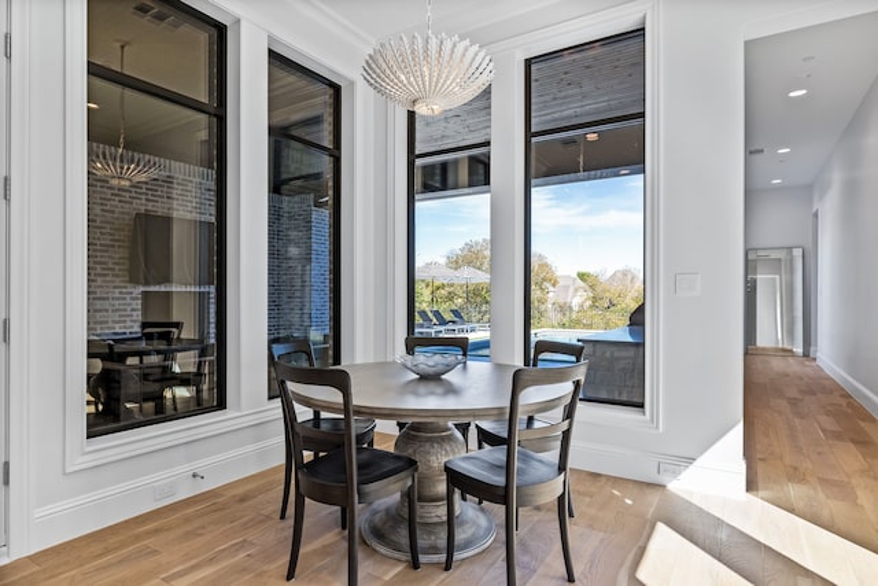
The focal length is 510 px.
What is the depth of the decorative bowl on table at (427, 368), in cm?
244.1
